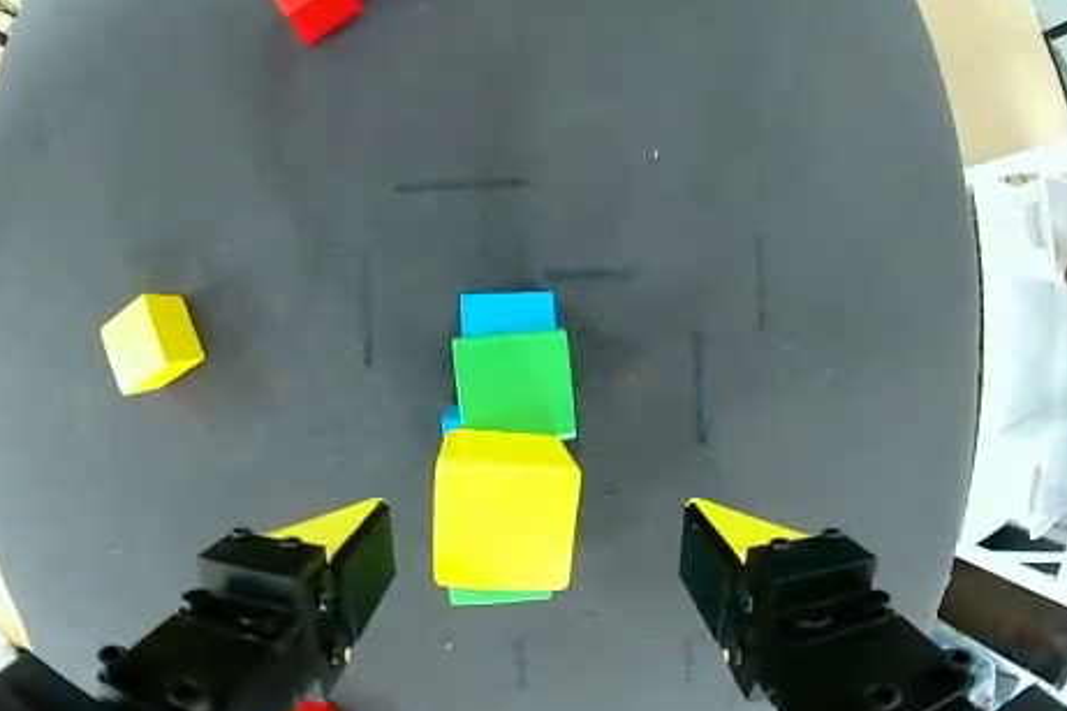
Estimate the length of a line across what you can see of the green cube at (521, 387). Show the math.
Physical span ≈ 3.0 cm
Edge pixels: (458, 393), (571, 383)
Apparent span = √((571 − 458)² + (393 − 383)²) = 113 px
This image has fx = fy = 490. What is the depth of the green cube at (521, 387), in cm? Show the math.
Depth = focal length × physical span / apparent span = 490 × 3.0 / 113 = 13.0 cm
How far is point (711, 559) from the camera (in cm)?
8.4
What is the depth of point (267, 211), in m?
0.17
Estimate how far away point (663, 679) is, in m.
0.20
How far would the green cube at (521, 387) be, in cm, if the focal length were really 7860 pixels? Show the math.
Depth = focal length × physical span / apparent span = 7860 × 3.0 / 113 = 208.7 cm
